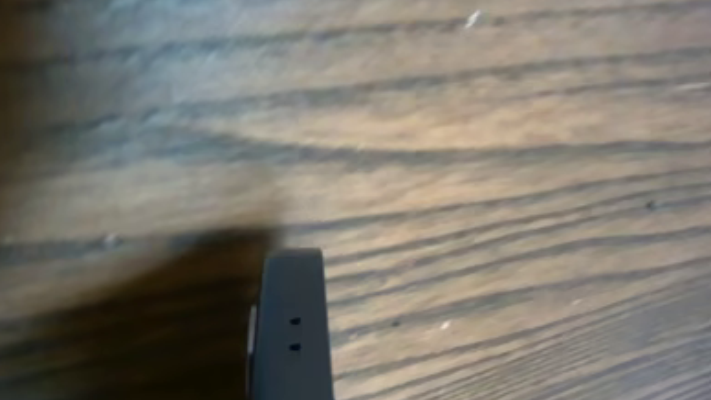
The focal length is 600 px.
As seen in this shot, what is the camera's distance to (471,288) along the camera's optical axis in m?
0.118

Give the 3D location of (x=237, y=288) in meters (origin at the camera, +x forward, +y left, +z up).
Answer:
(0.087, 0.018, -0.013)

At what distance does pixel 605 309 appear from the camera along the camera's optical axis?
149mm

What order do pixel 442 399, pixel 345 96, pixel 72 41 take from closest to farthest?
1. pixel 72 41
2. pixel 345 96
3. pixel 442 399

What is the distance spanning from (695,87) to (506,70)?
5.8 cm

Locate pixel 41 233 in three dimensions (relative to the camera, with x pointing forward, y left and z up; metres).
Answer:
(0.069, 0.038, -0.004)

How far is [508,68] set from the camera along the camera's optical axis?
0.339 feet

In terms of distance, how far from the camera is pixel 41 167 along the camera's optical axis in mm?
67

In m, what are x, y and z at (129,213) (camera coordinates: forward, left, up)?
(0.074, 0.029, -0.002)

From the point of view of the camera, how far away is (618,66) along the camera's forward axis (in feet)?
0.392

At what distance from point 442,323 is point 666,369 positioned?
0.338 ft

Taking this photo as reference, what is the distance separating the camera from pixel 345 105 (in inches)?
3.45

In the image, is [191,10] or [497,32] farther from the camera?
[497,32]

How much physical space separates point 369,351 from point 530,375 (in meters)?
0.052

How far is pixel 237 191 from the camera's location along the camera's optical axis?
0.082m

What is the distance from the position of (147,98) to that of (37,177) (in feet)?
0.052

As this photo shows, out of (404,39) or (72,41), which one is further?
(404,39)

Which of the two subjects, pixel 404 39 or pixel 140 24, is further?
pixel 404 39

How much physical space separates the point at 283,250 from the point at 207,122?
0.023 metres

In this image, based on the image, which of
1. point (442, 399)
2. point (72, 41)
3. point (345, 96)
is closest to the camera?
point (72, 41)

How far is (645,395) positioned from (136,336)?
159mm

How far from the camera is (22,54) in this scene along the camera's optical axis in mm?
62

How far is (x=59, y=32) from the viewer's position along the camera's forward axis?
0.063 m
